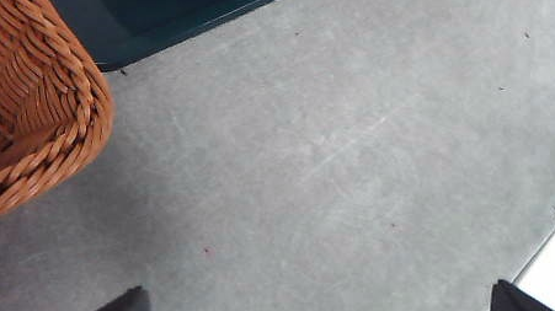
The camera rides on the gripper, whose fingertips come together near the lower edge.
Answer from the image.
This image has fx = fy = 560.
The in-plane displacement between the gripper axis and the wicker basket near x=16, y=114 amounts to 14.4 centimetres left and 0.1 centimetres up.
